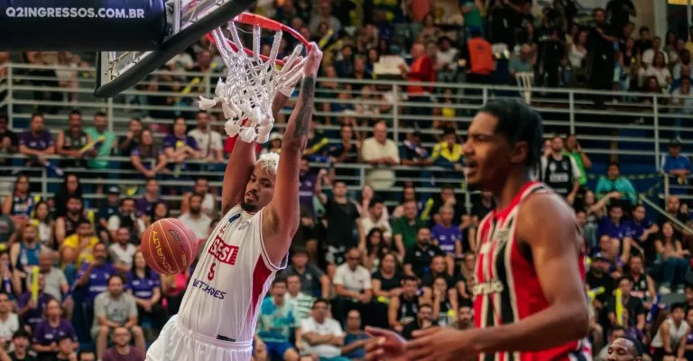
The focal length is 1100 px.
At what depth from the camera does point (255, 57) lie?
7004 millimetres

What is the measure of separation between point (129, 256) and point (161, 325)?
3.44 feet

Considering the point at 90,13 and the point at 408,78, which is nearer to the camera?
the point at 90,13

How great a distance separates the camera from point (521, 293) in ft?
12.0

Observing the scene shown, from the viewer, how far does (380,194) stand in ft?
52.3

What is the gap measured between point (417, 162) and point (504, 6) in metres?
4.25

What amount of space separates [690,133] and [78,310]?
11219 mm

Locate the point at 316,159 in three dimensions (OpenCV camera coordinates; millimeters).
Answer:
(-426, -299, 15461)

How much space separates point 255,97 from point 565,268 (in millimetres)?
3654

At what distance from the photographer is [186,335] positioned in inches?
247

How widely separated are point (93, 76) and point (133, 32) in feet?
33.6

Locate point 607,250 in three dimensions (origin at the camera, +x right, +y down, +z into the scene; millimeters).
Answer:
(3537, 947, 14867)

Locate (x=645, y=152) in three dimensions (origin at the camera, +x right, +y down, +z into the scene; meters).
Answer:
(4.78, -0.45, 17.55)

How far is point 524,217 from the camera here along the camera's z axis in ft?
11.9

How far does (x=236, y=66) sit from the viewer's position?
22.8 ft

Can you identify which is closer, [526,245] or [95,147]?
[526,245]

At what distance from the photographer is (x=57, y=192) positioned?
564 inches

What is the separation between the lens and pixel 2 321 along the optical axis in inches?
468

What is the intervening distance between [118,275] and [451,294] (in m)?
3.98

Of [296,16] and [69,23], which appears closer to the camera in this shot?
[69,23]

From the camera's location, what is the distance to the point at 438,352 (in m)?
3.40

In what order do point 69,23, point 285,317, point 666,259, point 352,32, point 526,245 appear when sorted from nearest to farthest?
1. point 526,245
2. point 69,23
3. point 285,317
4. point 666,259
5. point 352,32

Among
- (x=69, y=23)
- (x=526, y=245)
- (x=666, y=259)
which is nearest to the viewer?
(x=526, y=245)
